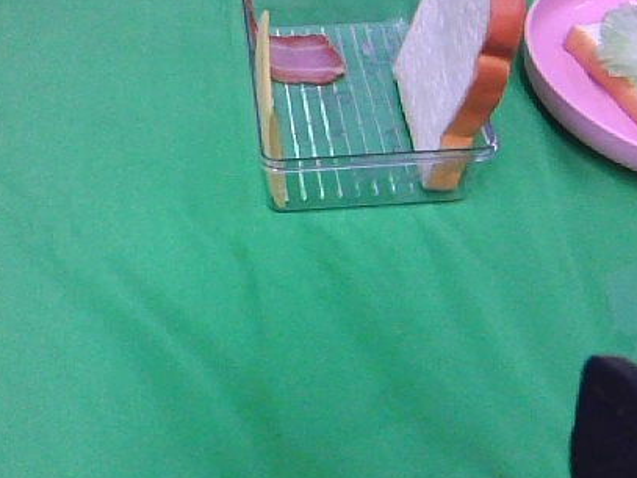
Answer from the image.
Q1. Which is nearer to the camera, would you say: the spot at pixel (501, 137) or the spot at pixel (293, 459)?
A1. The spot at pixel (293, 459)

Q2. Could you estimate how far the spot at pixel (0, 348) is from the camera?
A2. 39.2 cm

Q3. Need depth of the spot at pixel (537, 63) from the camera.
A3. 51.5 cm

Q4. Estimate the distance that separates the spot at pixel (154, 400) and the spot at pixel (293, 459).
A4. 7.4 cm

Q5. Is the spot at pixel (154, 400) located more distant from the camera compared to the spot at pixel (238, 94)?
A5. Nope

